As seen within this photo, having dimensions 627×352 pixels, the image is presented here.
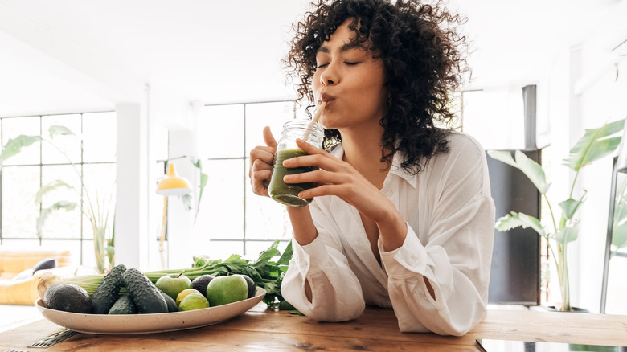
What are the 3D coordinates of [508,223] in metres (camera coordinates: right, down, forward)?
(2.10, 0.51, 4.76)

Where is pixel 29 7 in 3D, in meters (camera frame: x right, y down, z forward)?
(-2.75, -1.63, 4.28)

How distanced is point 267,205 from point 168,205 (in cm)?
189

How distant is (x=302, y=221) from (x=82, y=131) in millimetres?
9373

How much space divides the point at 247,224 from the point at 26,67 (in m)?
4.44

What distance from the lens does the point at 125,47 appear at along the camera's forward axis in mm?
5629

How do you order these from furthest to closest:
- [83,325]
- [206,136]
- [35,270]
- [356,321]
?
[206,136] > [35,270] > [356,321] > [83,325]

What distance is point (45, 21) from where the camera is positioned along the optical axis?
14.9ft

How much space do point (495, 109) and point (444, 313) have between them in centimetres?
708

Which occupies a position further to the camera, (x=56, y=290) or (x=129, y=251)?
(x=129, y=251)

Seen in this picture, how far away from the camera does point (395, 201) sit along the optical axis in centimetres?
122

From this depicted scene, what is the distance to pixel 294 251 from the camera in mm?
1104

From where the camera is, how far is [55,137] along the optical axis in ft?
31.2

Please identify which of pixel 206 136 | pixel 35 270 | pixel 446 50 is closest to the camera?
pixel 446 50

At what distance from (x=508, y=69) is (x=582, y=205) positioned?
91.9 inches

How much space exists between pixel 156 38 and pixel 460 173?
5087 millimetres

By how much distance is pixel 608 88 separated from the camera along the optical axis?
14.7 ft

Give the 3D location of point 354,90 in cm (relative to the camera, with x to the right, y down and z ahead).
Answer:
(10, -22, 114)

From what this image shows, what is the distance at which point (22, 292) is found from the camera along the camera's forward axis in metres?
6.24

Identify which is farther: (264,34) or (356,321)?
(264,34)

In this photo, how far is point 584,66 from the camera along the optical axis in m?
5.44

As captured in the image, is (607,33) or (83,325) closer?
(83,325)

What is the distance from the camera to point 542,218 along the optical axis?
23.0ft
